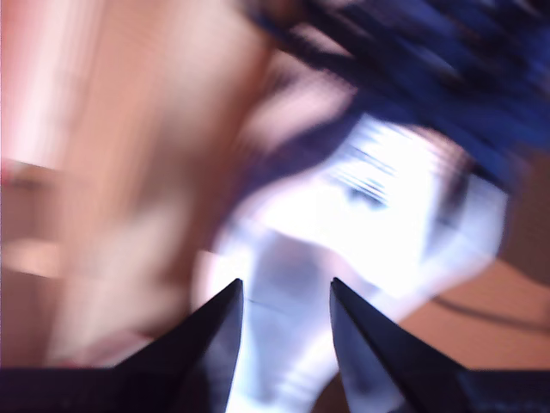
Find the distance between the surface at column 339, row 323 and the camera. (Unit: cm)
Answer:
11.4 cm.
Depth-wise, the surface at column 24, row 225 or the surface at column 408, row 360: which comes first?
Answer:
The surface at column 408, row 360.
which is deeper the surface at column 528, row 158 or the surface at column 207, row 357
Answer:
The surface at column 528, row 158.
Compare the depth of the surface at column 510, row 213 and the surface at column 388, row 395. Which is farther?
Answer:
The surface at column 510, row 213.
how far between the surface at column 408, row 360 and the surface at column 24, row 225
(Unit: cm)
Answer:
29.5 cm.
